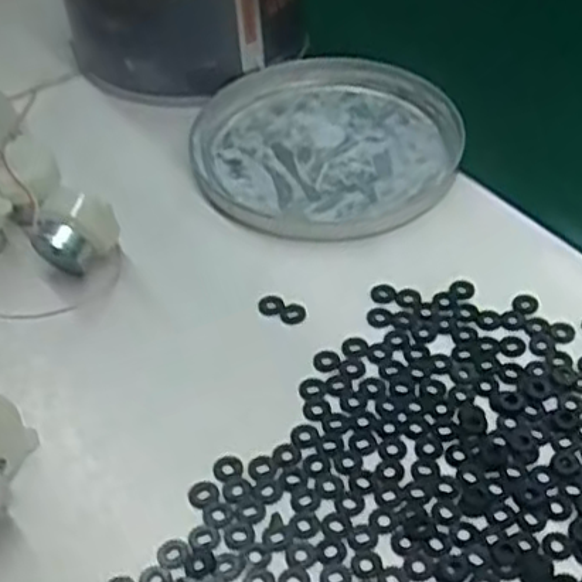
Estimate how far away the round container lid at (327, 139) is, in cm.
43.6
